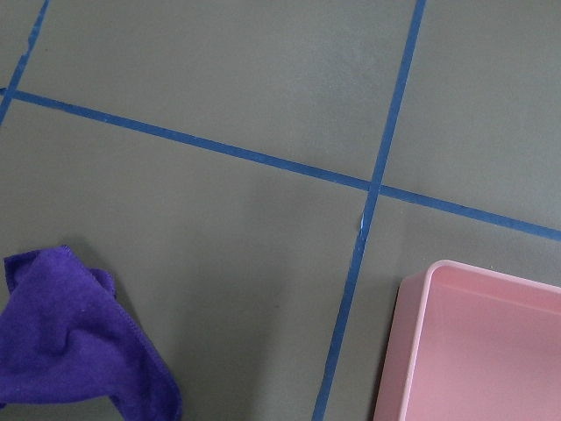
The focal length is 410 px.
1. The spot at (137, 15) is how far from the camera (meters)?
0.450 meters
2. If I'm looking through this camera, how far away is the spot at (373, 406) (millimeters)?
373 millimeters
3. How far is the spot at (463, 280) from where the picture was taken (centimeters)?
34.0 centimeters
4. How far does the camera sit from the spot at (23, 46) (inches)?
17.6 inches
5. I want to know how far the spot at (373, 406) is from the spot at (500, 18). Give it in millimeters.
424 millimeters
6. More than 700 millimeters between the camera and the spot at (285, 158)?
no
